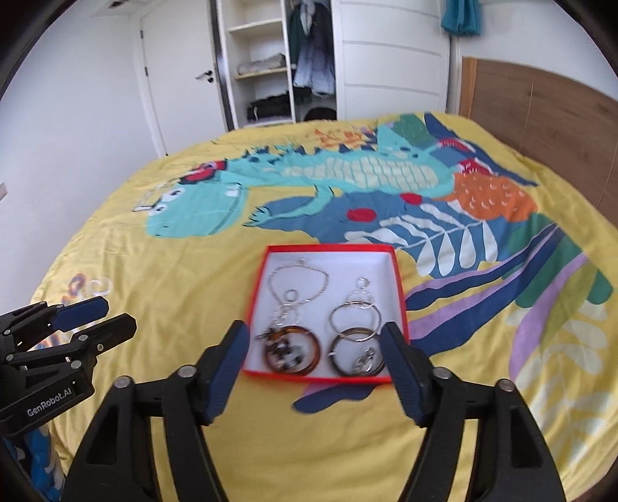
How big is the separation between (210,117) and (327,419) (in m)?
2.180

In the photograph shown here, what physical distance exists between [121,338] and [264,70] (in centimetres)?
166.2

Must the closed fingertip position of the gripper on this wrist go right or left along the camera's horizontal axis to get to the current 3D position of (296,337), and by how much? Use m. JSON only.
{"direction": "left", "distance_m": 0.026}

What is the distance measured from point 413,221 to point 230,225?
394mm

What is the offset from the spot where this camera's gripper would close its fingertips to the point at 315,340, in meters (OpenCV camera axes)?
(0.000, 0.066, 0.176)

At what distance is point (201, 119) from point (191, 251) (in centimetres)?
186.1

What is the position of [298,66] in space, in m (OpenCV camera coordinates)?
(-0.101, -1.233, 1.113)

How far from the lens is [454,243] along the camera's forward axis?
40.0 centimetres

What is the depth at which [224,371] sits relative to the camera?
0.074 meters

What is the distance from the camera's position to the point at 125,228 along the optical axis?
21.70 inches

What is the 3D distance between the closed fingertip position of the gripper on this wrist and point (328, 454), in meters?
0.191

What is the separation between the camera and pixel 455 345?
26.8 cm

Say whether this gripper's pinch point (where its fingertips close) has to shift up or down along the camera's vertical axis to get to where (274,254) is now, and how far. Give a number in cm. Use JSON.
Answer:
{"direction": "up", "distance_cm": 5.1}

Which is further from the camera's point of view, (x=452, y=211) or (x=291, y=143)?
(x=291, y=143)

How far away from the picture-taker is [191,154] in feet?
3.174

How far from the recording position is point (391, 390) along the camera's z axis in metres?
0.251

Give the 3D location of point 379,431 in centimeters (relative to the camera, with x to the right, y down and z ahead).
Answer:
(7.4, 19.2, 21.5)

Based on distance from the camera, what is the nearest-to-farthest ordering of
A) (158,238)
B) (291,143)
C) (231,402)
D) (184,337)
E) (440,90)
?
1. (231,402)
2. (184,337)
3. (158,238)
4. (291,143)
5. (440,90)

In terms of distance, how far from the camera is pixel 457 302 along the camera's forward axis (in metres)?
0.311

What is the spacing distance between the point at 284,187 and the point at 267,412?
1.695 ft

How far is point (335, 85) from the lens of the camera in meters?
1.152

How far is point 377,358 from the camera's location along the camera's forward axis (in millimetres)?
281

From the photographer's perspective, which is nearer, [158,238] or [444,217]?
[444,217]

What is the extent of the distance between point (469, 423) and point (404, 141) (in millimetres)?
924

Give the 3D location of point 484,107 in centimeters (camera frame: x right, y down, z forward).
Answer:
(86.0, -79.0, 77.1)

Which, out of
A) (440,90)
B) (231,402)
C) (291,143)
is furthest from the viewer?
(440,90)

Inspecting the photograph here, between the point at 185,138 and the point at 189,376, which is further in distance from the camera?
the point at 185,138
